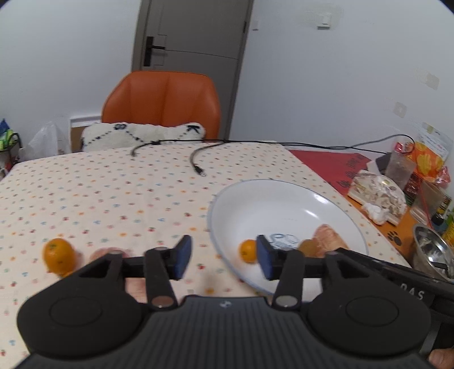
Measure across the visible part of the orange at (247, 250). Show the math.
True size ≈ 2.5 cm
Edge pixels: (247, 239), (248, 262)
Size in pixels = √((248 - 247)² + (262 - 239)²) = 23 px
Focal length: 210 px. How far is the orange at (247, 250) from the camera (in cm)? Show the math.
Distance = focal length · true size / size in pixels = 210 · 2.5 / 23 = 22.8 cm
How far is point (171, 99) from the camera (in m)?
0.779
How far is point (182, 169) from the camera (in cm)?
39.1
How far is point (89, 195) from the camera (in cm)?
27.8
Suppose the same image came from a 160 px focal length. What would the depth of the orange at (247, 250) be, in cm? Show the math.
Distance = focal length · true size / size in pixels = 160 · 2.5 / 23 = 17.4 cm
